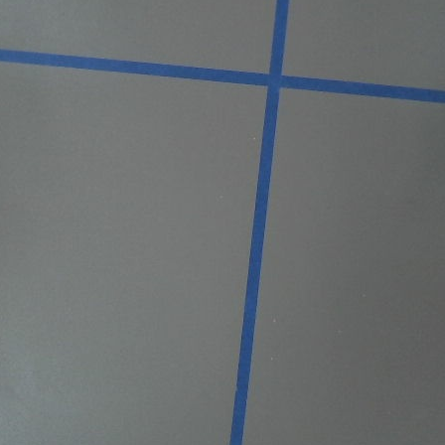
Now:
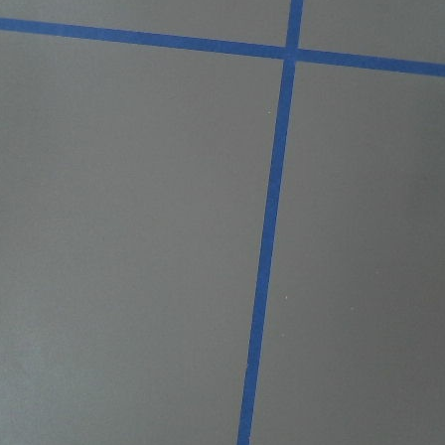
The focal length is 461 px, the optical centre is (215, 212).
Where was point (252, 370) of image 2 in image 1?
[241, 393]
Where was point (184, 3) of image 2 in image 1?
[169, 31]
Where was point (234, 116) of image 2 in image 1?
[220, 143]
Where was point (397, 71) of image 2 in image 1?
[380, 96]
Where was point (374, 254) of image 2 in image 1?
[360, 277]
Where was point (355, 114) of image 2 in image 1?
[339, 139]
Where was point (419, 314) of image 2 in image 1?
[405, 336]
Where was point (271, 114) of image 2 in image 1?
[256, 140]
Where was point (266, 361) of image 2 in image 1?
[254, 383]
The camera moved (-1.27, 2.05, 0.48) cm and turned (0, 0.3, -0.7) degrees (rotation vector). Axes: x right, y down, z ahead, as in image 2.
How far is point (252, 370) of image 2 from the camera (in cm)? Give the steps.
In image 1: (241, 393)
Lens distortion: small
Without the rotation = (241, 393) rotated by (0, -0.3, 0.7) degrees = (236, 393)
Parallax in y = 393 - 370 = 23 px
Pixels from centre = 393 - 212 = 181 px
Depth = (focal length × move down - pixels from centre × move ahead) / parallax = (461 × 2.05 - 181 × 0.48) / 23 = (945.05 - 86.88) / 23 = 858.17 / 23 = 37.3 cm
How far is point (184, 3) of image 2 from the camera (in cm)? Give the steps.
In image 1: (169, 31)
Lens distortion: small
Without the rotation = (169, 31) rotated by (0, -0.3, 0.7) degrees = (169, 30)
Parallax in y = 30 - 3 = 27 px
Pixels from centre = 30 - 212 = -182 px
Depth = (focal length × move down - pixels from centre × move ahead) / parallax = (461 × 2.05 - (-182) × 0.48) / 27 = (945.05 - (-87.36)) / 27 = 1032.41 / 27 = 38.2 cm
